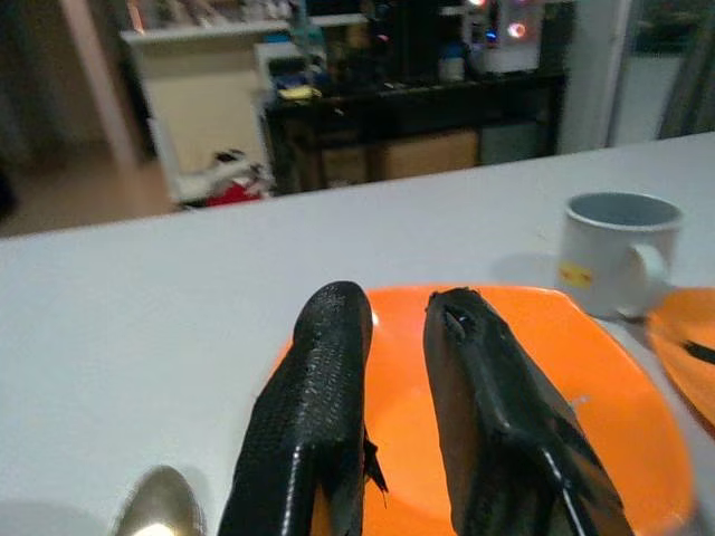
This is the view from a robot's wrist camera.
> How far is the spot at (607,290) from the spot at (674,510) in centimetres?
20.3
> Between the spot at (435,382) and the spot at (607,290), how much farther out is the latter in centimetres?
25.3
> Which has more distance from the camera: the spot at (674,510) or the spoon at (156,509)?
spoon at (156,509)
> Please tell me the depth of the spot at (483,280) as seen from the camera. Measure in centimetres.
41.6
> So which is further, the spot at (607,208) or the spot at (350,371)?
spot at (607,208)
